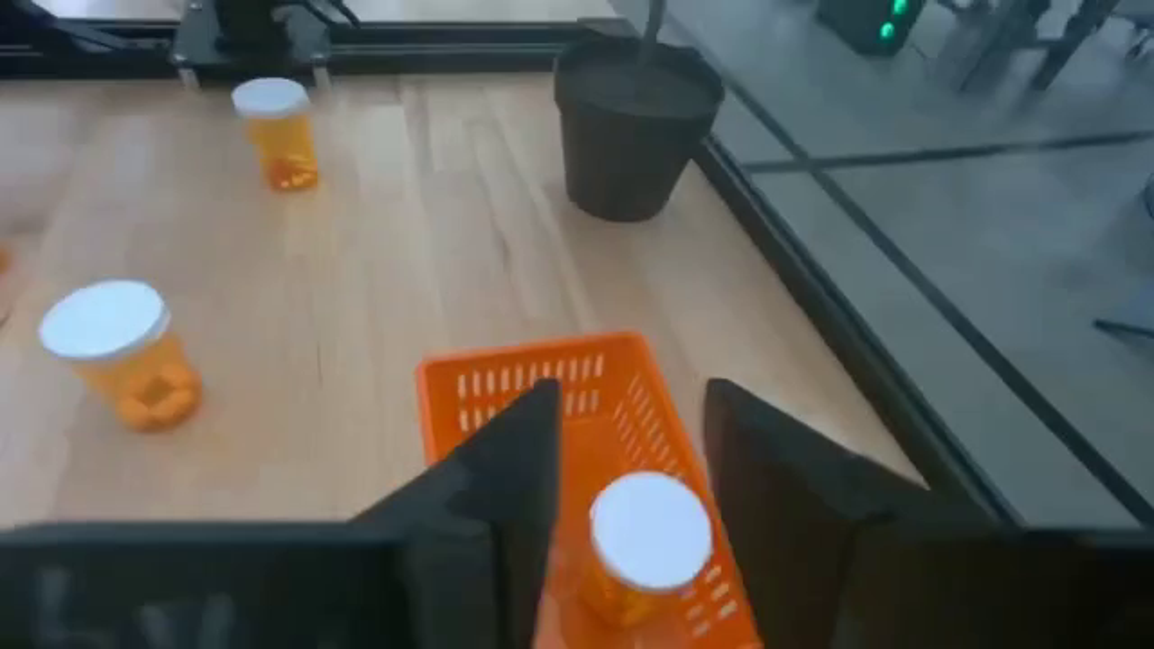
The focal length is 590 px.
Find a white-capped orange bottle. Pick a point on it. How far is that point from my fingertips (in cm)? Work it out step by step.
Where the fingertips would meet: pixel (633, 423), depth ≈ 10.9 cm
White-capped orange bottle: pixel (271, 100), depth ≈ 38.5 cm
Ahead = object depth - fingertip depth = 38.5 - 10.9 = 27.6 cm
Right of the fingertips ≈ -21.3 cm
Down from the fingertips ≈ -16.6 cm
Distance = sqrt(ahead^2 + right^2 + down^2) = sqrt(27.6^2 + (-21.3)^2 + (-16.6)^2) = 38.6 cm
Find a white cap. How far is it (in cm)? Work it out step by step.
Location: (651, 516)
Edges: (592, 532), (711, 532)
Size in pixels = 711 - 592 = 119 px
True size ≈ 4.6 cm
Distance = focal length * true size / size in pixels = 590 * 4.6 / 119 = 22.8 cm
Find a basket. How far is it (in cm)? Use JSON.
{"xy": [622, 433], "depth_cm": 31.3}
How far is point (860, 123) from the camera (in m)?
2.515
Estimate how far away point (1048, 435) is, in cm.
151.4
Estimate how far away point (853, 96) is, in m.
2.677
